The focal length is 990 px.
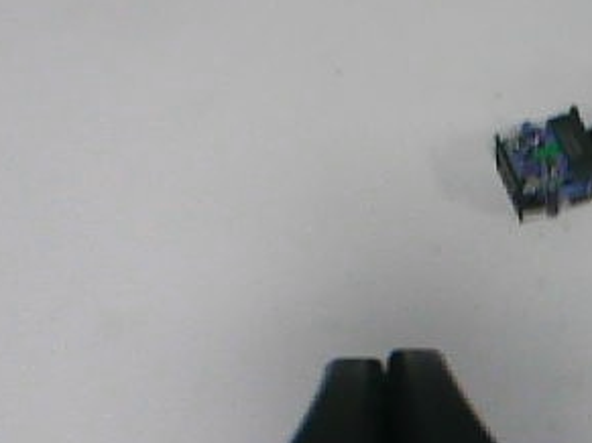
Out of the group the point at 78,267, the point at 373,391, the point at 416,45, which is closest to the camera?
the point at 373,391

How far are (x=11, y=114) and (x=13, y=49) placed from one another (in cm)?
4.2

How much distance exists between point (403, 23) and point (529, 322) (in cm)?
17.5

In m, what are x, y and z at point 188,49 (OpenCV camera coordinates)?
(-0.054, -0.087, 0.507)

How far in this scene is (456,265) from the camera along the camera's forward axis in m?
0.420

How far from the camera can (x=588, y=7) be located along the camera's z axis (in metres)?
0.482

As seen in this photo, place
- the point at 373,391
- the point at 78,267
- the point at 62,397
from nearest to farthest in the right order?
the point at 373,391 < the point at 62,397 < the point at 78,267

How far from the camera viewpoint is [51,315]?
43.8 cm

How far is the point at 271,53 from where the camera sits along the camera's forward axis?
1.631 ft

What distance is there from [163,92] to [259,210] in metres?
0.087

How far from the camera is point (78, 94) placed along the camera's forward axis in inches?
19.73

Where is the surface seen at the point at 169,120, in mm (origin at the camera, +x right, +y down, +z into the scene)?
(-60, -48, 485)

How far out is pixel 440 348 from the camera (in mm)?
402

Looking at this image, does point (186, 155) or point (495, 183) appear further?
point (186, 155)

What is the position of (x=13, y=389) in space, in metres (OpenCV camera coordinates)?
(-0.112, 0.067, 0.423)

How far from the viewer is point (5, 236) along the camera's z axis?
0.464 meters

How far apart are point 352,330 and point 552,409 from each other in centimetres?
8.6

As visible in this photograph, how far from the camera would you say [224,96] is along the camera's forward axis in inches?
19.17

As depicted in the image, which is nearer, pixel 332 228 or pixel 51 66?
pixel 332 228

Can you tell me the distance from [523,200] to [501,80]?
0.083 m

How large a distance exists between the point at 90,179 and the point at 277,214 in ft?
0.298

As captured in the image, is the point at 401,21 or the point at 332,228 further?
the point at 401,21

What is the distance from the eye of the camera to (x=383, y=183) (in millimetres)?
447
